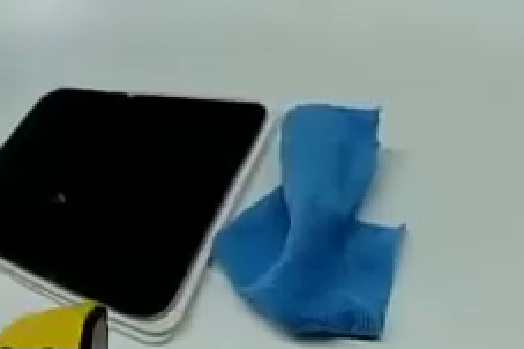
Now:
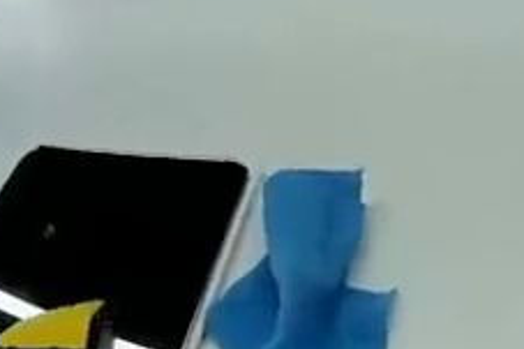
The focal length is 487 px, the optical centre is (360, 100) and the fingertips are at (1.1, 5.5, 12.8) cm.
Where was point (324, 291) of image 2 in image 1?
[334, 222]
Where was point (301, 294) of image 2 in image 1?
[311, 222]
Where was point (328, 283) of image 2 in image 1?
[339, 212]
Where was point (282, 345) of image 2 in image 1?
[288, 267]
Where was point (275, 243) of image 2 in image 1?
[290, 173]
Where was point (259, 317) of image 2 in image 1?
[267, 243]
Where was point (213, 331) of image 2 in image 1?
[219, 257]
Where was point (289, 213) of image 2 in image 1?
[306, 145]
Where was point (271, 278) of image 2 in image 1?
[283, 205]
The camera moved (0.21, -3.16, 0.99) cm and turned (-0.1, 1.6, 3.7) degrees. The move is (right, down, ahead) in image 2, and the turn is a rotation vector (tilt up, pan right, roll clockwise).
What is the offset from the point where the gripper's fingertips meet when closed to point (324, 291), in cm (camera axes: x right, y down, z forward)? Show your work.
Same point in image 1: (334, 222)
Lens distortion: too large to triangulate
Estimated depth ~ 20.9 cm
Right of the camera ~ -1.6 cm
Down from the camera ~ 8.7 cm
From the fingertips = (right, down, depth) - fingertips = (-1.6, 8.7, 20.9) - (1.1, 5.5, 12.8) = (-2.7, 3.2, 8.1) cm
Between the fingers? no
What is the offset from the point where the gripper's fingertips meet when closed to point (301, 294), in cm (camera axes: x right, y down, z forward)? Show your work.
Same point in image 1: (311, 222)
Lens distortion: too large to triangulate
Estimated depth ~ 20.4 cm
Right of the camera ~ -2.6 cm
Down from the camera ~ 8.7 cm
From the fingertips = (right, down, depth) - fingertips = (-2.6, 8.7, 20.4) - (1.1, 5.5, 12.8) = (-3.7, 3.2, 7.6) cm
Between the fingers? no
